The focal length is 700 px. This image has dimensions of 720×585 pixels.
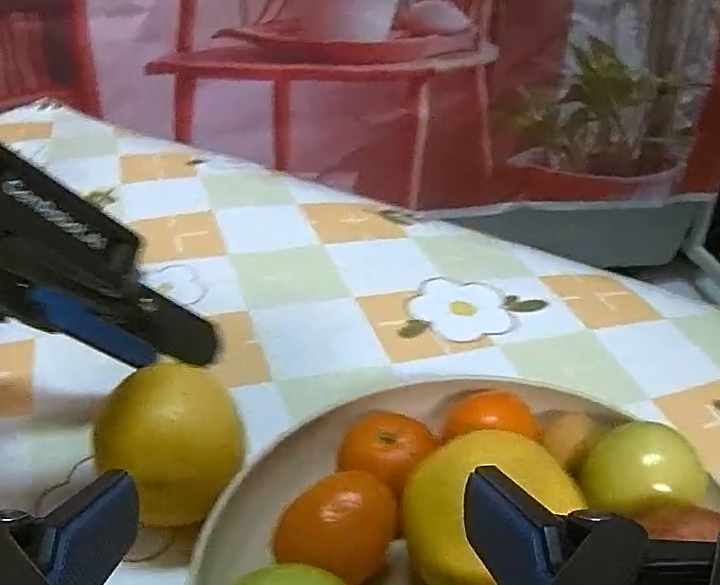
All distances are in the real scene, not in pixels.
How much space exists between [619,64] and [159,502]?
97.3cm

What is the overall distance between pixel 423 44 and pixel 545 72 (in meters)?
0.195

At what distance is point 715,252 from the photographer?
1.255 metres

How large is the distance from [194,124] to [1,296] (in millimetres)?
661

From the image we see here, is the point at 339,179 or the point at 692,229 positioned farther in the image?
the point at 692,229

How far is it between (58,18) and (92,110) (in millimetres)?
127

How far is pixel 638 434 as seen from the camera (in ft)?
0.746

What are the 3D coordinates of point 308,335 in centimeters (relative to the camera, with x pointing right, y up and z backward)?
(-2.5, -2.1, -34.2)

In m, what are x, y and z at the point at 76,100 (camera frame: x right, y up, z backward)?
(-0.342, 0.238, -0.792)

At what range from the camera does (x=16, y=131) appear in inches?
21.59

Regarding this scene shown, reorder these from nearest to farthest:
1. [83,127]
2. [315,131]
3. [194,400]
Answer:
[194,400] < [83,127] < [315,131]

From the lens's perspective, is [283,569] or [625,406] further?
[625,406]

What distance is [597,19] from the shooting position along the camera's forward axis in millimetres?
922

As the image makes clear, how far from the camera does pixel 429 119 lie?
0.946m

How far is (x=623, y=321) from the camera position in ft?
1.198

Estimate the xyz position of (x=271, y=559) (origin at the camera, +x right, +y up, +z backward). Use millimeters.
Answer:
(-29, -90, -226)

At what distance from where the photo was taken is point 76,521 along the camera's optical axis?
3.59 inches

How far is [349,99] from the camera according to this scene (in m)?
0.900

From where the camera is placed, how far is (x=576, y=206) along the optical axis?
1.100 meters

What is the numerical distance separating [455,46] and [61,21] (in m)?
0.501

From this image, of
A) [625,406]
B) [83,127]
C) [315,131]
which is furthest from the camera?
[315,131]

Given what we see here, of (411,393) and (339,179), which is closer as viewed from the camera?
(411,393)

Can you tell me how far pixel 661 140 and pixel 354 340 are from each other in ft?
3.029
